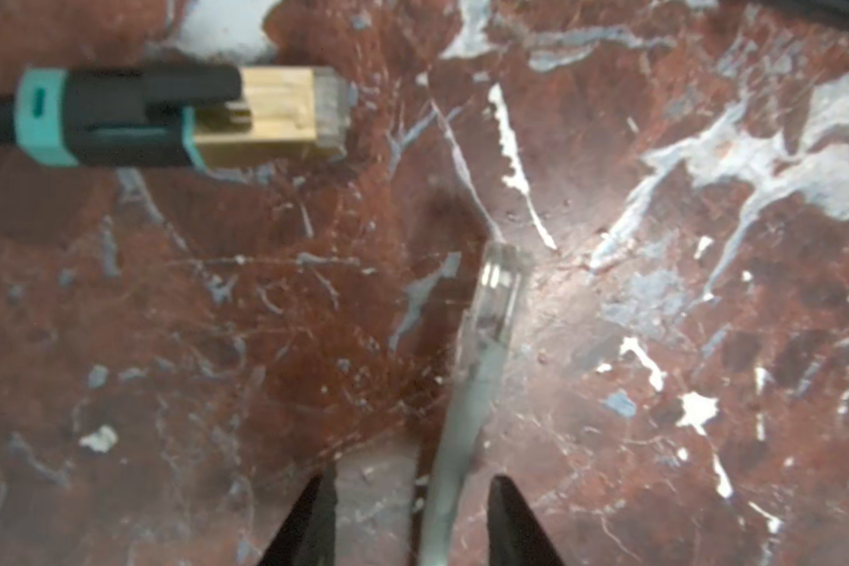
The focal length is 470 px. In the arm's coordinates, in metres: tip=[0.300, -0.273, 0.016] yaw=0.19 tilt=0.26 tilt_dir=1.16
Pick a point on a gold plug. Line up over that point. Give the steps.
Gold plug: pixel (281, 112)
Spot straight below the gripper: (401, 478)
Offset right in the picture ≈ -0.020 m
Offset up in the picture ≈ 0.072 m
Picture right, in the arm's axes = (cos(yaw), sin(yaw)) = (cos(0.19), sin(0.19)) = (0.982, 0.189)
Picture up, in the arm's axes = (-sin(yaw), cos(yaw)) = (-0.189, 0.982)
Move = offset right × picture right + offset up × picture up = -0.020 × (0.982, 0.189) + 0.072 × (-0.189, 0.982) = (-0.033, 0.067) m
New position = tip + move = (0.300, -0.273) + (-0.033, 0.067) = (0.267, -0.206) m
Length of the move = √((-0.033)² + 0.067²) = 0.075 m
Lined up already (within 0.02 m)? 0.075 ≥ 0.02, so no
